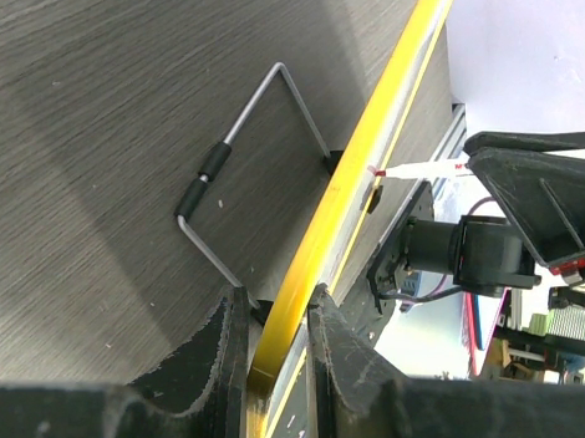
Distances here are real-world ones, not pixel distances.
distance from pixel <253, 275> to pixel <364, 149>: 23.1cm.
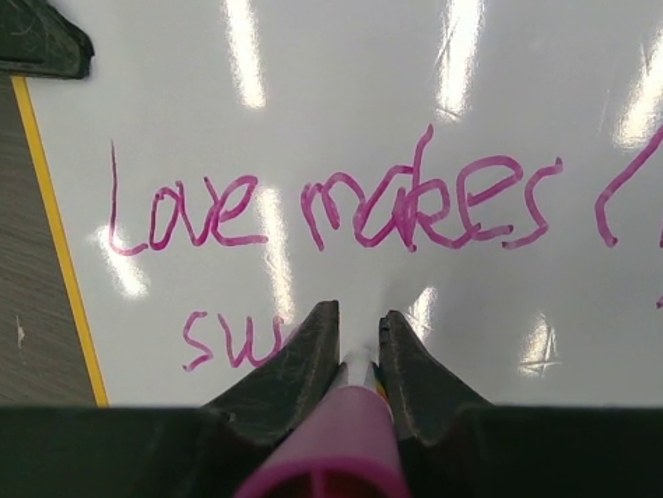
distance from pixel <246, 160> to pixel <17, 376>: 28.4cm.
